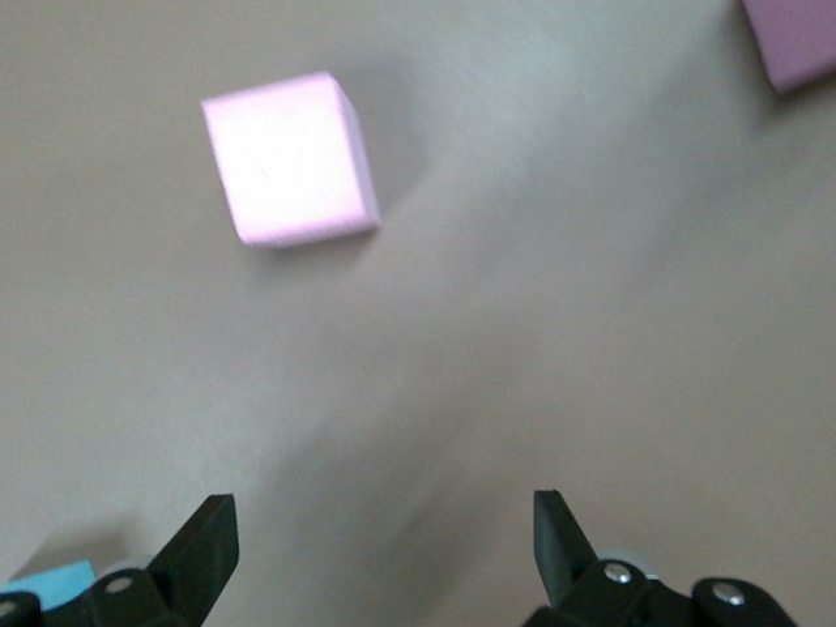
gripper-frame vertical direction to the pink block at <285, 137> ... up
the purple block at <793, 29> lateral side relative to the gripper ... right
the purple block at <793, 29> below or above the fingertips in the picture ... above
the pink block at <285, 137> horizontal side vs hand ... left
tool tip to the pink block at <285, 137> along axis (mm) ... 81
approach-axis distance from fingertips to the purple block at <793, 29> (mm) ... 104
